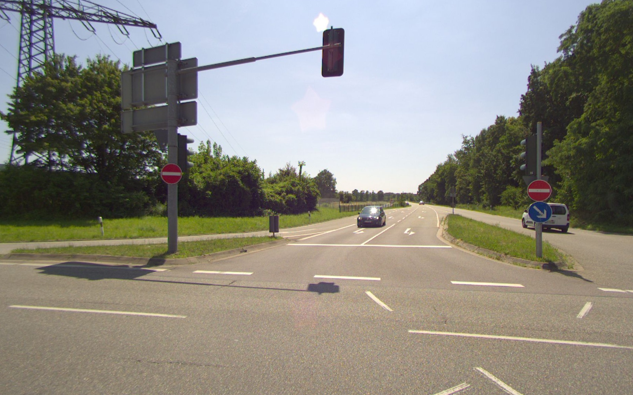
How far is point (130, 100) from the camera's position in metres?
12.2

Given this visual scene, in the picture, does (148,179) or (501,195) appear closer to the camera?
(148,179)

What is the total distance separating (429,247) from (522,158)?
4.10m

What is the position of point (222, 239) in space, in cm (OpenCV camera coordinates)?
(-349, 149, 1354)

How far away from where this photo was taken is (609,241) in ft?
51.6

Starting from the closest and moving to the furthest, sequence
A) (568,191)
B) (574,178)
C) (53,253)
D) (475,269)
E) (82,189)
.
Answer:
(475,269), (53,253), (82,189), (574,178), (568,191)

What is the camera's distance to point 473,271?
8.61 meters

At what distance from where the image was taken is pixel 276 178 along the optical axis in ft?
129

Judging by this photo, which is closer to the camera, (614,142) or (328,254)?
(328,254)

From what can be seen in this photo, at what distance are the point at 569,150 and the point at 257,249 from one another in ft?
92.0

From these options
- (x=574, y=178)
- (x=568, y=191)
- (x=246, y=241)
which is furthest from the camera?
(x=568, y=191)

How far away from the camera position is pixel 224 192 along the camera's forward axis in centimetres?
3149

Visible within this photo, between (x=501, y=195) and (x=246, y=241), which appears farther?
(x=501, y=195)

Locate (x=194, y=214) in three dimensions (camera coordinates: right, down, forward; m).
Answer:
(-9.37, 1.27, 28.06)

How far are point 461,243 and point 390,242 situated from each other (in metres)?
2.70

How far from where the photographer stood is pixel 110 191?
24.9 metres

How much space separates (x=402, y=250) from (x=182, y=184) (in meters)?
21.7

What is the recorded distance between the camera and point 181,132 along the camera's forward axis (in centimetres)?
1132

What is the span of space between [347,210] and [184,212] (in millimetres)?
24375

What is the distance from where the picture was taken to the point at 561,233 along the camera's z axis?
63.9 ft

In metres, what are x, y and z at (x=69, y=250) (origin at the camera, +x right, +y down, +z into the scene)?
(-7.03, 1.46, 10.48)

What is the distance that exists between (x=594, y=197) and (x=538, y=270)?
25816mm

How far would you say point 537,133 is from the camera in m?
43.1
